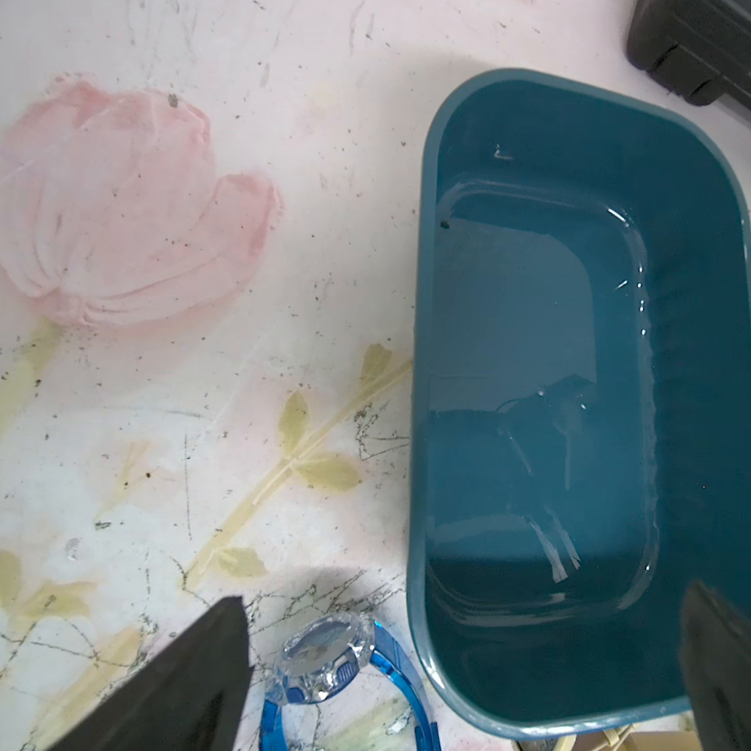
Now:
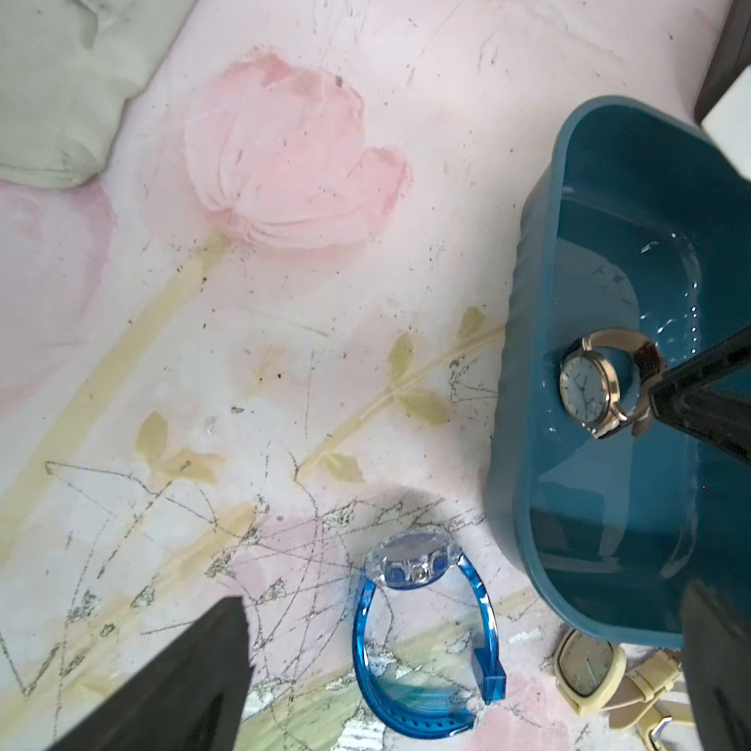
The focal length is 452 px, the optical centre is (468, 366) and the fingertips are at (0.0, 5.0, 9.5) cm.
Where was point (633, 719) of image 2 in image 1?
out of view
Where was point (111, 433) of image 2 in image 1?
out of view
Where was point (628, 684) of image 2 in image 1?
[589, 737]
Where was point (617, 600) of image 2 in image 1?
[562, 663]
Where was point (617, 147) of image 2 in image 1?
[522, 127]
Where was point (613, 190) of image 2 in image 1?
[530, 172]
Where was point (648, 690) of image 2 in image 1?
[613, 734]
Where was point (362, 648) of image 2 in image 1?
out of view
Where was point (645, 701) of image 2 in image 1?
[610, 744]
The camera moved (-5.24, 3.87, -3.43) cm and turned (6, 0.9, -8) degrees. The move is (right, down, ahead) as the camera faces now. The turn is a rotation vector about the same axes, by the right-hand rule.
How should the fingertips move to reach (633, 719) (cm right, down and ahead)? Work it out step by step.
In image 1: out of view, so can't triangulate
Depth by eye ≈ 23.4 cm
Right of the camera ≈ 8.6 cm
Down from the camera ≈ 17.2 cm
From the fingertips = (right, down, depth) − fingertips = (8.6, 17.2, 23.4) − (0.0, 5.0, 9.5) = (8.6, 12.2, 13.9) cm
Between the fingers? no
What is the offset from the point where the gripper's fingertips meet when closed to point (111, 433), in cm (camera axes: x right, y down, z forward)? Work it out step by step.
In image 1: out of view, so can't triangulate
Depth by eye ≈ 18.9 cm
Right of the camera = (x − centre x) × depth / focal length = (111 − 468) × 18.9 / 452 = -14.9 cm
Down from the camera = (y − centre y) × depth / focal length = (433 − 366) × 18.9 / 452 = 2.8 cm
From the fingertips = (right, down, depth) − fingertips = (-14.9, 2.8, 18.9) − (0.0, 5.0, 9.5) = (-14.9, -2.2, 9.4) cm
Between the fingers? no
